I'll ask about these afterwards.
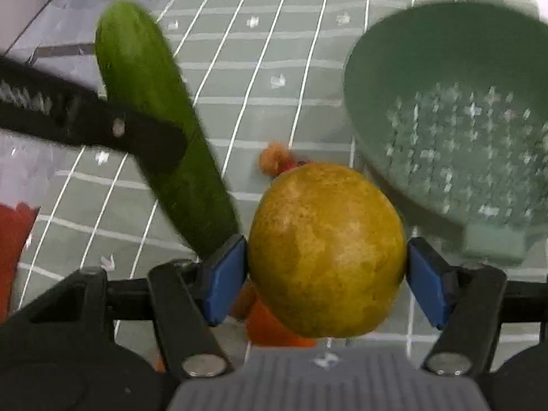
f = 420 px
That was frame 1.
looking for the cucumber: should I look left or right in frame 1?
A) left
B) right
A

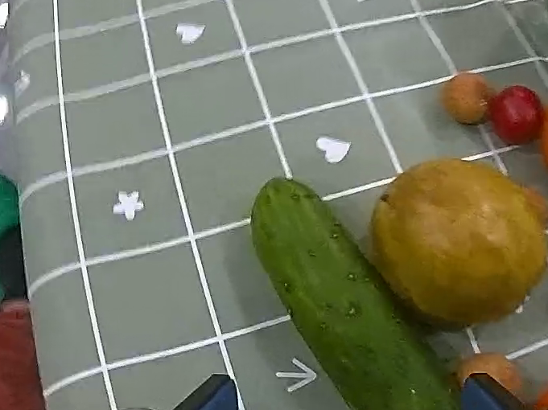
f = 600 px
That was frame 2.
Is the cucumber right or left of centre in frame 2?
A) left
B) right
B

